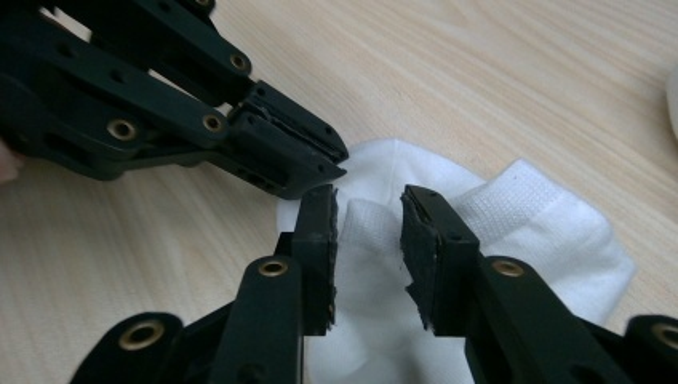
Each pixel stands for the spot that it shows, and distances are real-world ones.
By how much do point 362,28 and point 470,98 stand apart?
0.07 metres

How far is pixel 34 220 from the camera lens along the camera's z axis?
140 millimetres

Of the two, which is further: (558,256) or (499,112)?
(499,112)

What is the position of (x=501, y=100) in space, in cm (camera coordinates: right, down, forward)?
(7.4, -4.1, 15.7)

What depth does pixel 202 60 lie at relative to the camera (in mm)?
105

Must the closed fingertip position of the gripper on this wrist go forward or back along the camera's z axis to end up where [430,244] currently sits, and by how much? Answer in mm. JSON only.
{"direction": "back", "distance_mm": 40}

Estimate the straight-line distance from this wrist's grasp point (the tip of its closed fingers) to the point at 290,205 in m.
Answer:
0.04

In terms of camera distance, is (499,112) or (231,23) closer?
(499,112)

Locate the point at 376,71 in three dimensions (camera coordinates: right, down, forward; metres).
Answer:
(0.019, -0.059, 0.169)

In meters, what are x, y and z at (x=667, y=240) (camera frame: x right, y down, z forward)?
(0.117, 0.017, 0.123)

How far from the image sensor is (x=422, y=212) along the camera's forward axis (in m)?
0.08

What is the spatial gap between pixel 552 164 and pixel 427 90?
2.42 inches

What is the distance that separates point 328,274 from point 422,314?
0.079 ft

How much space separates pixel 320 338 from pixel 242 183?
2.71 inches

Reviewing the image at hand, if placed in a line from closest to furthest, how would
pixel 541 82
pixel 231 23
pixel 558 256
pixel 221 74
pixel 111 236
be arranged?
pixel 558 256
pixel 221 74
pixel 111 236
pixel 541 82
pixel 231 23

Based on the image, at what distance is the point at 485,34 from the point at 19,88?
187mm

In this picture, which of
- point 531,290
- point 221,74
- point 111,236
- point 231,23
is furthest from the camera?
point 231,23

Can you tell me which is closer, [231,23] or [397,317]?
[397,317]

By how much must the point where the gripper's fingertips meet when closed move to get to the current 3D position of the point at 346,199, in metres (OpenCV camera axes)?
(-0.006, -0.004, 0.009)

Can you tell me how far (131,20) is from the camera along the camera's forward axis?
0.10 metres

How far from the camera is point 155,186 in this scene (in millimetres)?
145

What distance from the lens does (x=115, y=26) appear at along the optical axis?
0.321 ft

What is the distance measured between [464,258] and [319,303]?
3.0 cm

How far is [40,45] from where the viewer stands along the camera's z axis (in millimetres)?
73

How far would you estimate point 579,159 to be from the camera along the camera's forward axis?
14.0 cm

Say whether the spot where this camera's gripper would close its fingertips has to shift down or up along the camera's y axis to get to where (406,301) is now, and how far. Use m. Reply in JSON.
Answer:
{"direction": "down", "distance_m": 0.024}

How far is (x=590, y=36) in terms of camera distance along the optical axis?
17.3cm
